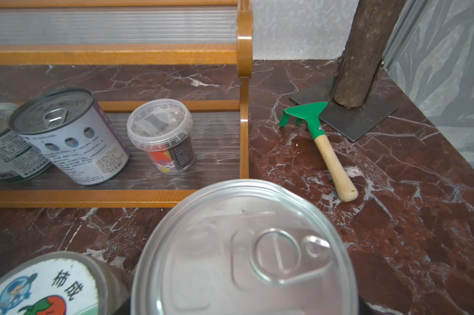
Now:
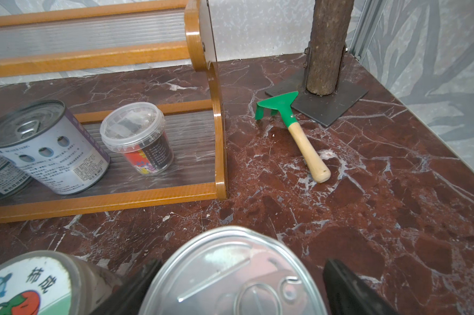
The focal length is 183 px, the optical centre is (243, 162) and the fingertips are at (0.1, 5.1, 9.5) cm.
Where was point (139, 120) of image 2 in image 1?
[166, 118]
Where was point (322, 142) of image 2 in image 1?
[348, 157]
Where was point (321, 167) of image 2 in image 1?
[349, 186]
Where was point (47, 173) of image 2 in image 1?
[69, 163]
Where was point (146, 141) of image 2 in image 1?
[173, 142]
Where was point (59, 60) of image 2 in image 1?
[100, 53]
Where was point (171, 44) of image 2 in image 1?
[219, 47]
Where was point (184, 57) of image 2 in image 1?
[230, 62]
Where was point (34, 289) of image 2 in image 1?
[60, 294]
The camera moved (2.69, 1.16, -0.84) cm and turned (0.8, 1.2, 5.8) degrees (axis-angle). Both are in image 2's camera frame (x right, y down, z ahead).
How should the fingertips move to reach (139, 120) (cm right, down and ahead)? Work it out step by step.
In image 1: (166, 118)
Lens distortion: small
Corrected for the turn = (166, 118) rotated by (-0.8, -1.2, -5.8) degrees = (158, 129)
Parallax in x = 158 - 139 = 19 px
Pixels from centre = 158 - 243 = -85 px
Depth = (focal length × move right - pixels from centre × move ahead) / parallax = (183 × 2.69 - (-85) × (-0.84)) / 19 = (492.27 - 71.4) / 19 = 420.87 / 19 = 22.2 cm
Right of the camera ≈ -12.5 cm
Down from the camera ≈ -4.7 cm
Offset = (right, down, depth) - fingertips = (-12.5, -4.7, 22.2) - (0.1, 5.1, 9.5) = (-12.6, -9.8, 12.7) cm
If I closed now, would that point be between the fingertips? no
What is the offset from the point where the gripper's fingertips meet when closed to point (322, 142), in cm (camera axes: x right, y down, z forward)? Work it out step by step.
In image 1: (348, 157)
Lens distortion: small
Corrected for the turn = (348, 157) rotated by (-0.8, -1.2, -5.8) degrees = (342, 149)
Parallax in x = 342 - 322 = 20 px
Pixels from centre = 342 - 243 = 99 px
Depth = (focal length × move right - pixels from centre × move ahead) / parallax = (183 × 2.69 - 99 × (-0.84)) / 20 = (492.27 - (-83.16)) / 20 = 575.43 / 20 = 28.8 cm
Right of the camera ≈ 12.5 cm
Down from the camera ≈ -3.0 cm
Offset = (right, down, depth) - fingertips = (12.5, -3.0, 28.8) - (0.1, 5.1, 9.5) = (12.4, -8.1, 19.3) cm
If I closed now, would that point be between the fingertips? no
